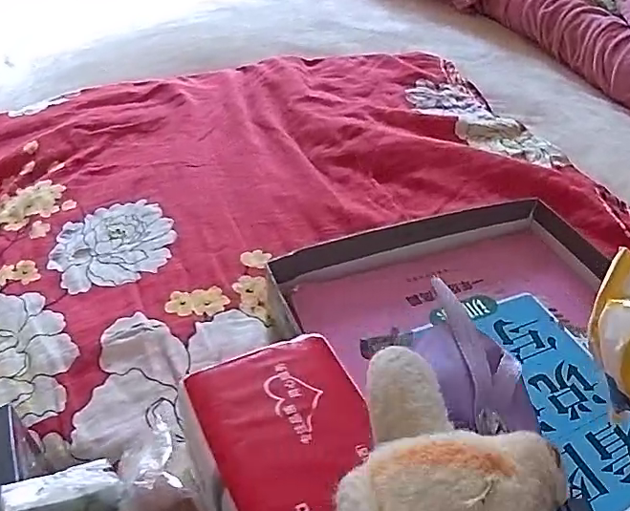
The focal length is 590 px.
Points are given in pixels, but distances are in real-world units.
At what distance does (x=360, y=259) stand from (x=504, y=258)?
0.110 metres

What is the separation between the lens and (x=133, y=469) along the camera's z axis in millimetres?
243

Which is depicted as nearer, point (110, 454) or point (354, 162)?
point (110, 454)

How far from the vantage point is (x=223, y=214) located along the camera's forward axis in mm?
465

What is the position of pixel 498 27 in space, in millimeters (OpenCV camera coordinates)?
(290, -406, 932)

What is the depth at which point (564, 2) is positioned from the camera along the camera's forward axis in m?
0.816

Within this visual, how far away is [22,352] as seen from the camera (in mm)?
360

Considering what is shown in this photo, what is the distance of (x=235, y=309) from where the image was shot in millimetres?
383

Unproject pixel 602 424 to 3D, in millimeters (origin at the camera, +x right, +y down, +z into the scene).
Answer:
(166, 97, 302)

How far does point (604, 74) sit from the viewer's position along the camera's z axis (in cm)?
73.6

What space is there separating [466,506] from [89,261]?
39.3 cm

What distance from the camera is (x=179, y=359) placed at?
341 millimetres

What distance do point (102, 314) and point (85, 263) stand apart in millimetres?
68

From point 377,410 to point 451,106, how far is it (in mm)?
570

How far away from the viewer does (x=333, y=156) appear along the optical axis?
528 mm

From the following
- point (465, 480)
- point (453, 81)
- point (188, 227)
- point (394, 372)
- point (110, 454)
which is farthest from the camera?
point (453, 81)

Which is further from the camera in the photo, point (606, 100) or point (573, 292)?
point (606, 100)

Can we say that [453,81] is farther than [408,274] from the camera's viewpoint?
Yes

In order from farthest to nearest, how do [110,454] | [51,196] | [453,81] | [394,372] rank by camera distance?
[453,81]
[51,196]
[110,454]
[394,372]

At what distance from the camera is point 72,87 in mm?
694

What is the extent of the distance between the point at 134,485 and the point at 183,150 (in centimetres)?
37.7

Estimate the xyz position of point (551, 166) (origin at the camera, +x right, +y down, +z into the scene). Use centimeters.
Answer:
(22.8, -9.4, 54.6)

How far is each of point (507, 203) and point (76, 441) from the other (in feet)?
1.117
